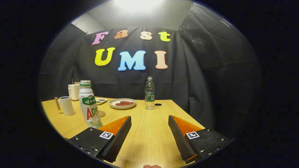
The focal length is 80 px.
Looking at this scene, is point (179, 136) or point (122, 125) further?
point (122, 125)

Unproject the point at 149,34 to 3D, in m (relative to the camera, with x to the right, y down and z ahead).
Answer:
(-0.020, -0.853, 0.843)

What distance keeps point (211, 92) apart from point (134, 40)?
1176mm

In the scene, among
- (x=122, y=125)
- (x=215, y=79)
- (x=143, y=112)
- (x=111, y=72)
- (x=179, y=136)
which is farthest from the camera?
(x=111, y=72)

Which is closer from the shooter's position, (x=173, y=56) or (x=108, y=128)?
(x=108, y=128)

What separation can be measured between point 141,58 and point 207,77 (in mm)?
791

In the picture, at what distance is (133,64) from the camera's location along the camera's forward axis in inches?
32.37

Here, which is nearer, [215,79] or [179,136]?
[179,136]

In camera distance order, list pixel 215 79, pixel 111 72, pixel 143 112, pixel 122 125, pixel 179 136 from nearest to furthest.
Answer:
1. pixel 179 136
2. pixel 122 125
3. pixel 143 112
4. pixel 215 79
5. pixel 111 72

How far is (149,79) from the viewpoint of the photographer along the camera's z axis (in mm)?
464

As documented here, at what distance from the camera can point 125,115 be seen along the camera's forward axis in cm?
35.7

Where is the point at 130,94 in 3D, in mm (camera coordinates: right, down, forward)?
(-234, 88, 826)

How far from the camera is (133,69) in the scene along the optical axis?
32.38 inches

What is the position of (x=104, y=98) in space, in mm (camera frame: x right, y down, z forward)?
(-516, 141, 727)

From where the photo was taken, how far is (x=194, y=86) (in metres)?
0.776

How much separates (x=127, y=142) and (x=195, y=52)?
110.1 cm

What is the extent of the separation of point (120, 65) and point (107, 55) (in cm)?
27.9

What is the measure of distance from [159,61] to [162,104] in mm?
581

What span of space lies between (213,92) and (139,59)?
3.039ft

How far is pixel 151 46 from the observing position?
2.765ft

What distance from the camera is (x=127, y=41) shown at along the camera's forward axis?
810mm

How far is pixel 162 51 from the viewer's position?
2.807ft

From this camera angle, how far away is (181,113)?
0.375 metres
